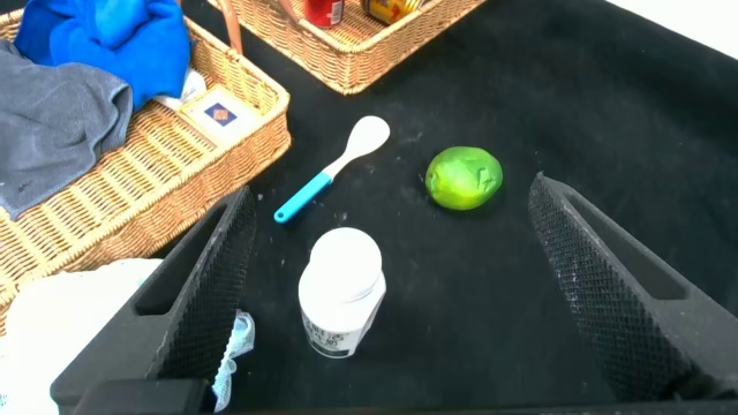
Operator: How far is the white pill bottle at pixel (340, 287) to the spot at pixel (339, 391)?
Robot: approx. 14.6 cm
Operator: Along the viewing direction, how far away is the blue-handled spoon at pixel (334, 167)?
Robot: approx. 41.3 cm
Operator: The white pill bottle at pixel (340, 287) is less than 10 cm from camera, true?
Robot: no
